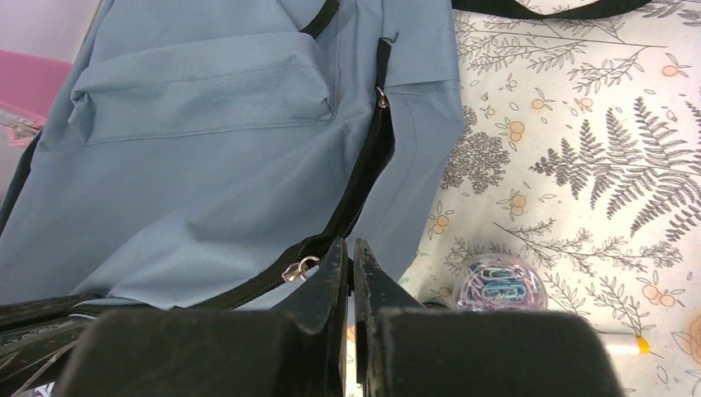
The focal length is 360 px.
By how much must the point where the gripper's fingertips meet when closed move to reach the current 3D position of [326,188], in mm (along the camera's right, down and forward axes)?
(-17, -28, 80)

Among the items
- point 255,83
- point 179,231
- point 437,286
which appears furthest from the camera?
point 437,286

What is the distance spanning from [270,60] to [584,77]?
0.24 m

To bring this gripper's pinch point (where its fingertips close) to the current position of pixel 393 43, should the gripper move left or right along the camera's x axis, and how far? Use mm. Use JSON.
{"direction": "right", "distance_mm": 30}

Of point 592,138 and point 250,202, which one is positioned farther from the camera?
point 592,138

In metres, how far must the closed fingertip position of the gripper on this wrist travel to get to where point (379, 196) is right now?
0.06

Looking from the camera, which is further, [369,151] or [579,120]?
[579,120]

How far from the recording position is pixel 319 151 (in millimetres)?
229

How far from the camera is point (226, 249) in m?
0.22

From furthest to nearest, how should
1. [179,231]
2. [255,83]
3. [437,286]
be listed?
[437,286] → [255,83] → [179,231]

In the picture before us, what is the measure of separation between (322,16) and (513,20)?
16.3 cm

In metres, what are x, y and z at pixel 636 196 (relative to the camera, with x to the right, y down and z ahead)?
(0.205, -0.004, 0.256)

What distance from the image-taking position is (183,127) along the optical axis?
0.28m

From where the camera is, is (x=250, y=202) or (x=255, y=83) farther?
(x=255, y=83)

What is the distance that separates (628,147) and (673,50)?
77 mm

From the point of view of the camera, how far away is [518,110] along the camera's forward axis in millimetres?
290

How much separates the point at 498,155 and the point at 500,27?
11.2cm

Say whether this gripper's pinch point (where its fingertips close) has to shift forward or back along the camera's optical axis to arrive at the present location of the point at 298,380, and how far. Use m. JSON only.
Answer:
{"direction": "back", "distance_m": 0.109}

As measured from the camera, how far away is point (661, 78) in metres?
0.26

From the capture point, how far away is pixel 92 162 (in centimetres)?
28.3

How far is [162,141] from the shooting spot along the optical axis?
278 millimetres

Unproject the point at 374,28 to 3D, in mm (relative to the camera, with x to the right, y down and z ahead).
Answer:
(16, -130, 266)

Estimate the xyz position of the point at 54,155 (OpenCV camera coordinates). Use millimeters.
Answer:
(-244, -38, 289)

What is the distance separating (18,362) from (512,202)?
1.067 ft

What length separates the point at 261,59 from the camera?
0.25 meters

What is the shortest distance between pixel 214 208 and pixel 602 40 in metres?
0.31

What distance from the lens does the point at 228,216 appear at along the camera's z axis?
224 millimetres
